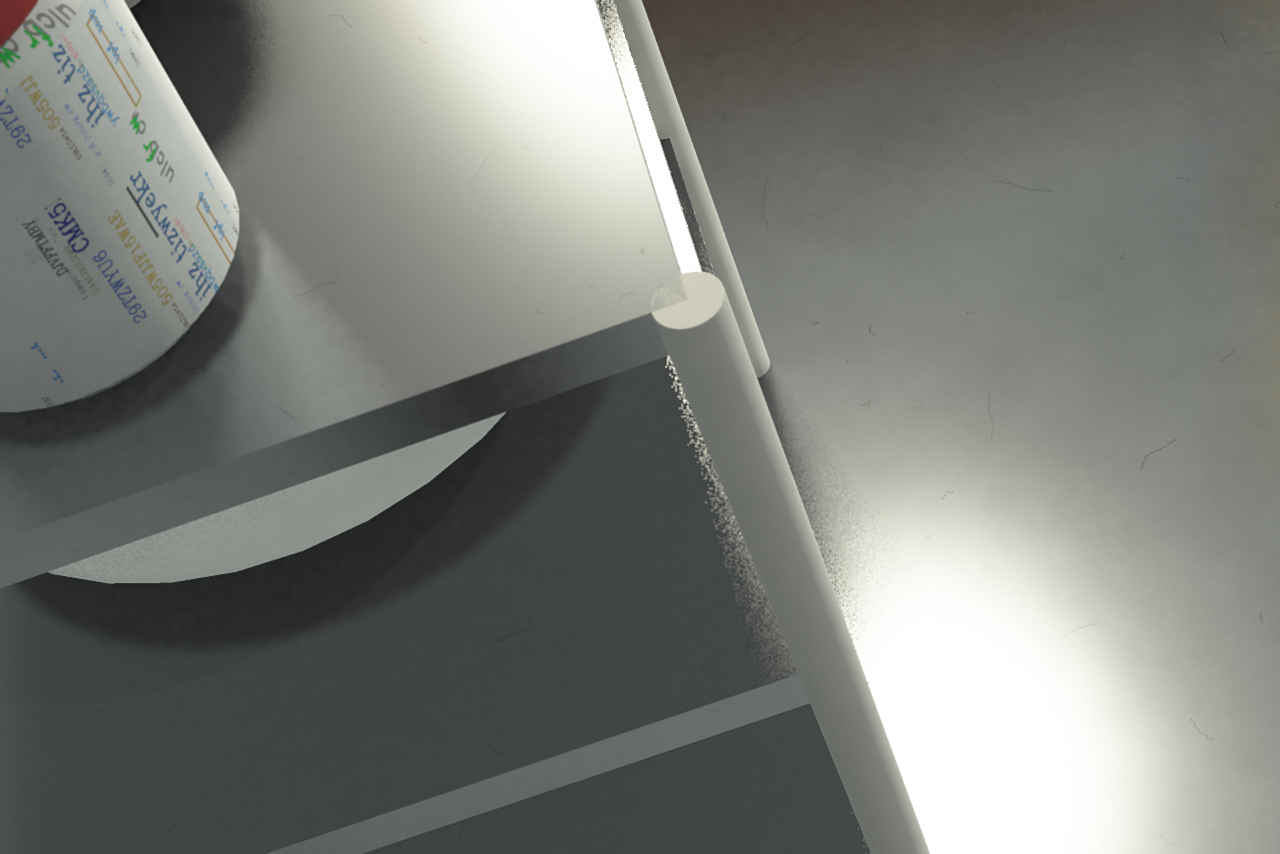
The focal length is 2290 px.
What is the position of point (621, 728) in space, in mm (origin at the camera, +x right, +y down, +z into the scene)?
(-5, 74, 565)

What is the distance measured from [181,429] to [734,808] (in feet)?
0.926

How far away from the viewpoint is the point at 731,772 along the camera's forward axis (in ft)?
2.327

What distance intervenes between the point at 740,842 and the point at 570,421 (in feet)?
0.489

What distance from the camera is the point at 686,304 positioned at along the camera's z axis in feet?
1.505

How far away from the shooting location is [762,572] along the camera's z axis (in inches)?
20.53

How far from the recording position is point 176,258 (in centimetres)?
47.7

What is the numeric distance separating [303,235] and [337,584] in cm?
14.4

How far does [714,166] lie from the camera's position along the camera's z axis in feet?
3.609

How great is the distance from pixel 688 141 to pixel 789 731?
28.5 cm

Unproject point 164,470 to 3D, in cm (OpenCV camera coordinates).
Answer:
(-9.7, 0.9, 47.0)

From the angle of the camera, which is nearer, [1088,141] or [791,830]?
[791,830]

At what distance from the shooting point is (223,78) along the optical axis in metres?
0.546

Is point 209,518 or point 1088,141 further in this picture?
point 1088,141

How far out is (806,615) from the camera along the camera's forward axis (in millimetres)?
531

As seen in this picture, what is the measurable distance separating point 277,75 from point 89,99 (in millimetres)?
100

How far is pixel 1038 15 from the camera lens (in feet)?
3.622

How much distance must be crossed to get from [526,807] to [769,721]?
81mm

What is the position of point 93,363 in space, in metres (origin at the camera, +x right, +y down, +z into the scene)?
(-0.113, -0.013, 0.476)

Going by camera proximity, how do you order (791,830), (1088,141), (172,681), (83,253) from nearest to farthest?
(83,253) → (172,681) → (791,830) → (1088,141)

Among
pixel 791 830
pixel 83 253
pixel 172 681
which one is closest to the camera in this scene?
pixel 83 253

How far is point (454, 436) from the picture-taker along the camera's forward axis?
0.620 metres
